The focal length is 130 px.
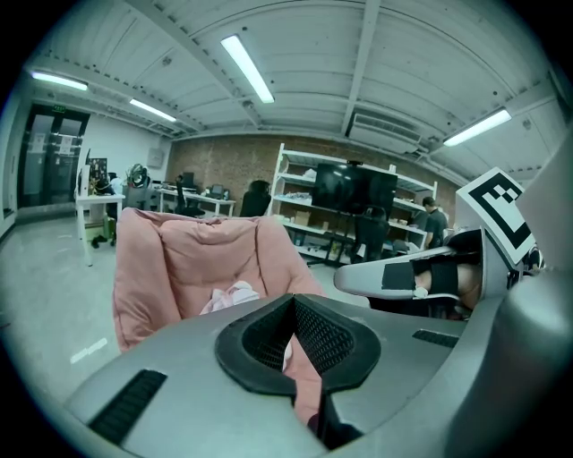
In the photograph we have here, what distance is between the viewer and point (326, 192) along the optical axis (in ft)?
6.90

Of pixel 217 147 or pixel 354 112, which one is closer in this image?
pixel 354 112

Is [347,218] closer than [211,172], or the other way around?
[347,218]

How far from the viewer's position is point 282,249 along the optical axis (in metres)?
0.59

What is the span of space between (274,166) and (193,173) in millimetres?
2236

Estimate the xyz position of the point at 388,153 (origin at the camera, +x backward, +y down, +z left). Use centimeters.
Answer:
(-229.0, -161.4, -210.6)

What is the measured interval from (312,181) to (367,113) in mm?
1522

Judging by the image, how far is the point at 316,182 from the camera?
2132mm

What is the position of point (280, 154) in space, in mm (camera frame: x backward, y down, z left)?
(-2266, -1353, 152)

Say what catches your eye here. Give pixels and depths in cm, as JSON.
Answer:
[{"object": "cloth", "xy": [228, 296], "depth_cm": 42.6}, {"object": "seat", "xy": [180, 260], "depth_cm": 33.2}]

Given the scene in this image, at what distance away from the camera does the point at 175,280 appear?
1.030 feet

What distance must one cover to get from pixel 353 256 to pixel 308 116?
2901 mm

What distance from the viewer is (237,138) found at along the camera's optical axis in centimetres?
306.5

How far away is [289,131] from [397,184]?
102.62 inches

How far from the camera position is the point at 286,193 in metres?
2.92

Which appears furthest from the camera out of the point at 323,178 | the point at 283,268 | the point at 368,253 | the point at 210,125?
the point at 210,125

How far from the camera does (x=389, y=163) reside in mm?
2395

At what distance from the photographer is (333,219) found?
2713 mm
